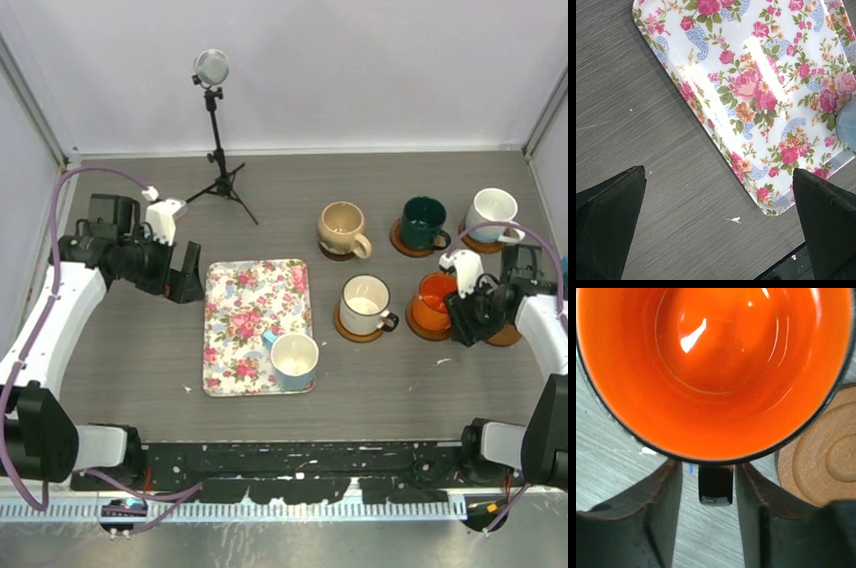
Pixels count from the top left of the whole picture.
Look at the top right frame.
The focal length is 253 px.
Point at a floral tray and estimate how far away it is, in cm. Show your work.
Pixel: (756, 70)
Edges: (695, 115), (846, 14)
Apparent size = sqrt((846 - 695)**2 + (115 - 14)**2) = 182 px
True size ~ 21.5 cm
Depth = focal length * true size / apparent size = 253 * 21.5 / 182 = 29.9 cm
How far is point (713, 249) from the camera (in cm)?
33.2
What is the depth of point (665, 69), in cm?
26.8
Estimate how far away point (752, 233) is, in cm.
34.2
